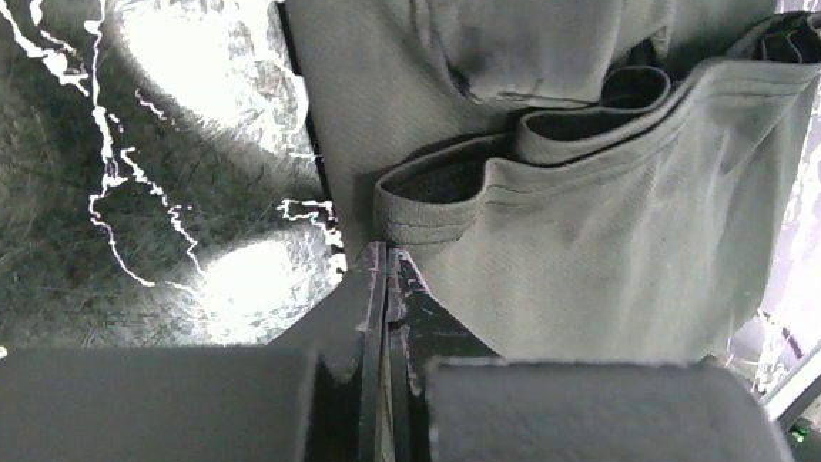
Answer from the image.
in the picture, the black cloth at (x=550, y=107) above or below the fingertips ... above
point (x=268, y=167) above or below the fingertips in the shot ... above
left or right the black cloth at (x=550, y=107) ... right
